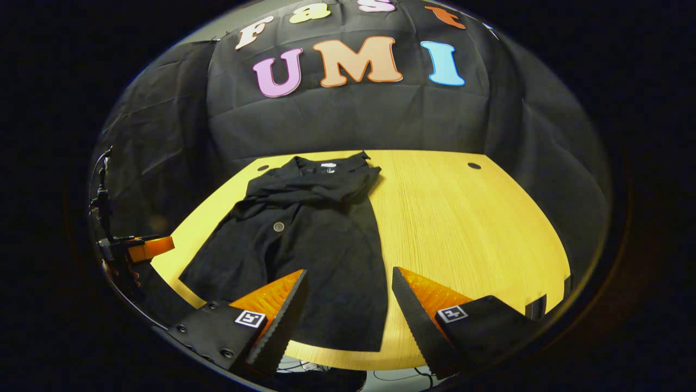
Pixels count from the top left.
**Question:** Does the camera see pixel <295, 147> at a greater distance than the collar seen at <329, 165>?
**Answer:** Yes

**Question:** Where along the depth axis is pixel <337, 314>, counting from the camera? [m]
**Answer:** 0.189 m

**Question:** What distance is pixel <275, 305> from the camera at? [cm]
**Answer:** 8.8 cm

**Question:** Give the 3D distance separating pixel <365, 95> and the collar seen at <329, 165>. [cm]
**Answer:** 41.2 cm

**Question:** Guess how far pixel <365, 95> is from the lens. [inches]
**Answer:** 23.9 in

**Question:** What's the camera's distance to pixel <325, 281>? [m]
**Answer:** 0.231 m

